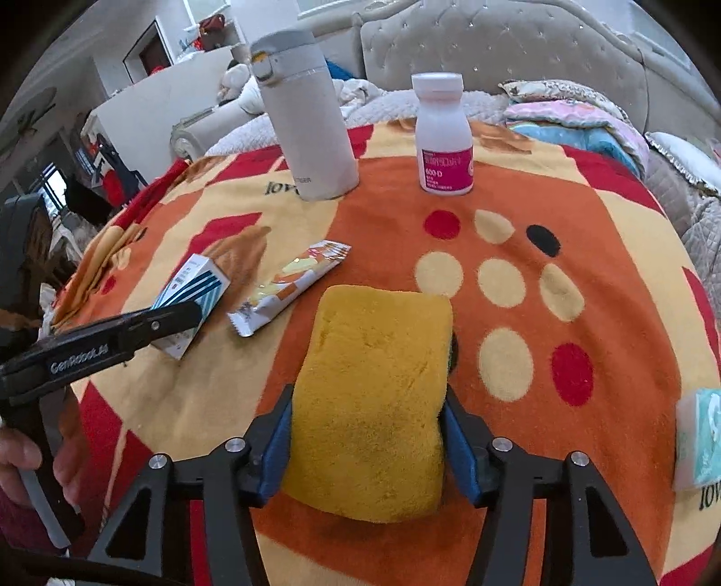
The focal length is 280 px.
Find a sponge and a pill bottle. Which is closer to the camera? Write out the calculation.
Sponge: at (374, 397), depth ~ 10.0 cm
Pill bottle: at (444, 135), depth ~ 17.6 cm
Depths: 10.0 < 17.6
Closer: sponge
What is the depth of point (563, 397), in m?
0.109
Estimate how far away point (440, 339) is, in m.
0.111
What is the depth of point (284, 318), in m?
0.175
